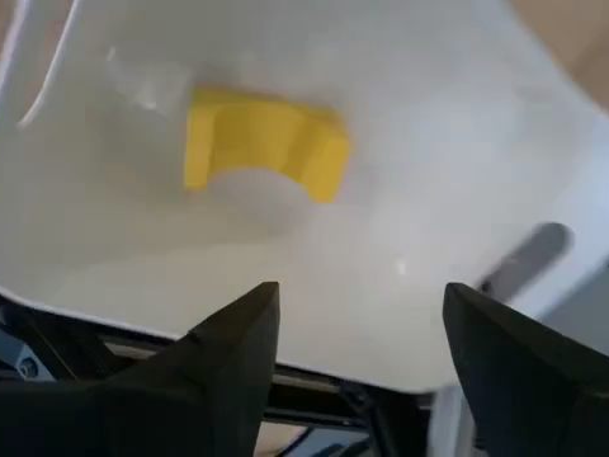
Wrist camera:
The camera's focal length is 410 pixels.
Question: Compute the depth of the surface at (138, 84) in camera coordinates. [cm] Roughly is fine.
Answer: 17 cm or so.

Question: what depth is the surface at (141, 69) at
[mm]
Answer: The surface at (141, 69) sits about 165 mm away.

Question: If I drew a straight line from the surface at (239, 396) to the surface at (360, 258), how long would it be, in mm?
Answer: 160 mm

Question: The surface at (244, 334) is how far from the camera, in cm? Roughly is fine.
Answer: Its depth is about 7 cm.

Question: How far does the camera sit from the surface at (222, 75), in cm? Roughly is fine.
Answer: It's roughly 17 cm from the lens.

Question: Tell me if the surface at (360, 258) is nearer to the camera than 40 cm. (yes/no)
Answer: yes

